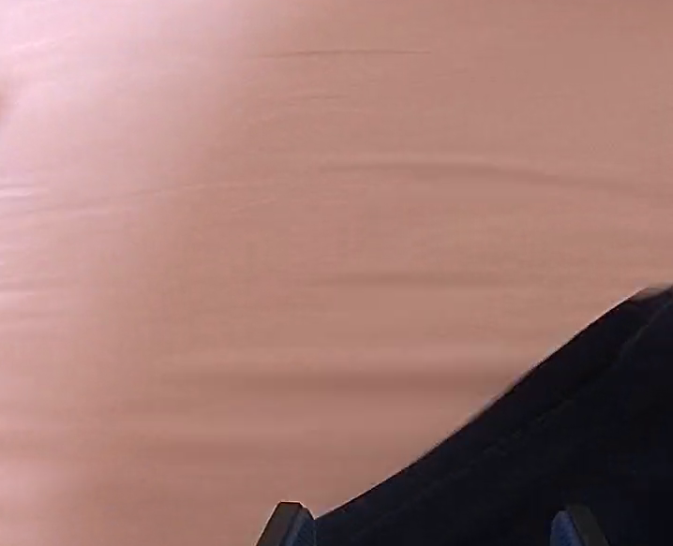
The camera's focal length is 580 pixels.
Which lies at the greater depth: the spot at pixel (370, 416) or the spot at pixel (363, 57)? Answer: The spot at pixel (363, 57).
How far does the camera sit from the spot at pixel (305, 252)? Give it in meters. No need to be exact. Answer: 0.29 m.
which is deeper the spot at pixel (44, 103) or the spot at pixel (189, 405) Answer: The spot at pixel (44, 103).
